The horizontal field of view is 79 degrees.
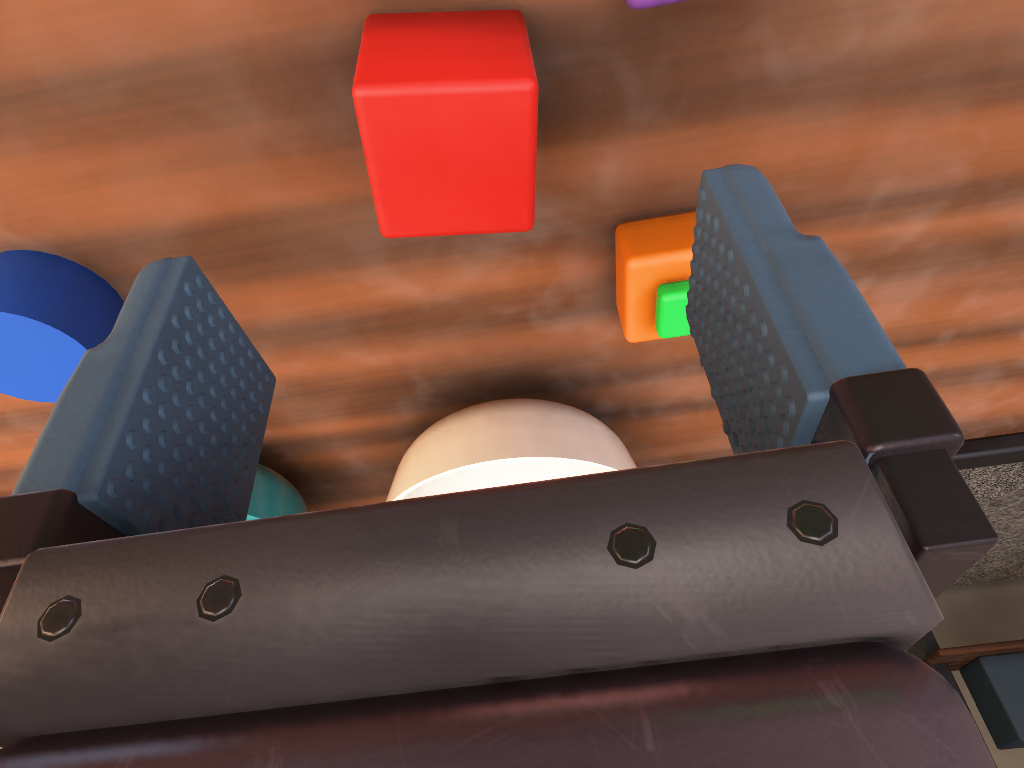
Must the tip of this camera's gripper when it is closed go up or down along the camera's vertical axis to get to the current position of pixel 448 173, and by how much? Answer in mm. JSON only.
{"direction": "up", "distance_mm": 42}

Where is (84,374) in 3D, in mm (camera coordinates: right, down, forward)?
(-68, -2, 100)

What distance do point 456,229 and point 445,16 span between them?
0.209 ft

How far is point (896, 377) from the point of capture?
0.077m

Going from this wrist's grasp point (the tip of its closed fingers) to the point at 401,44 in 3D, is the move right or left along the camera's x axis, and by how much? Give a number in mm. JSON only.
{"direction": "left", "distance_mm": 21}

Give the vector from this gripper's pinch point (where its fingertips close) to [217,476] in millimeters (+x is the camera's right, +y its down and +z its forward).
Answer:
(-44, 37, -14)

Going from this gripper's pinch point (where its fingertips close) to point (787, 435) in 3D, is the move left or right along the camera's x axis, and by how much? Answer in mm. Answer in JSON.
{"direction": "right", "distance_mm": 50}

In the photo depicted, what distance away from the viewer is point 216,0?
18.9 cm

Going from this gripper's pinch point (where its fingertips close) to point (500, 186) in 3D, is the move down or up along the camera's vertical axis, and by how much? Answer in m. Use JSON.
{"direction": "up", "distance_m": 0.040}

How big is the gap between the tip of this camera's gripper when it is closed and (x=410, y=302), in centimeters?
16.6

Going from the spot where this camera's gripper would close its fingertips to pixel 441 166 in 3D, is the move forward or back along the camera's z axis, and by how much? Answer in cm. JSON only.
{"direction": "forward", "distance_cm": 5.3}

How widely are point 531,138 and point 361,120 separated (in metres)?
0.047

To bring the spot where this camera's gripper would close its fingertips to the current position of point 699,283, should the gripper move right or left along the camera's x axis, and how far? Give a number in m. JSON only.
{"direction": "right", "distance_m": 0.048}

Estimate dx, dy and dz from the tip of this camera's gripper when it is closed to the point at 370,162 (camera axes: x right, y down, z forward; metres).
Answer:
(-0.030, -0.044, 0.051)

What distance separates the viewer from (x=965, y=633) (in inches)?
121.35

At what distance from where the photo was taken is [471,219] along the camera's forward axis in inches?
7.77

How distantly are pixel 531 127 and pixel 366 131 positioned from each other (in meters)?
0.046

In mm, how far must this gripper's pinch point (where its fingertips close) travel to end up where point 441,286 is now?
158

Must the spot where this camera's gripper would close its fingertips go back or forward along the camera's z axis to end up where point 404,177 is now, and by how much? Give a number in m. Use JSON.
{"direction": "forward", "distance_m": 0.055}

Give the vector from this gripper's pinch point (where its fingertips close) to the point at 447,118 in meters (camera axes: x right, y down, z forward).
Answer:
(-0.007, -0.053, 0.042)
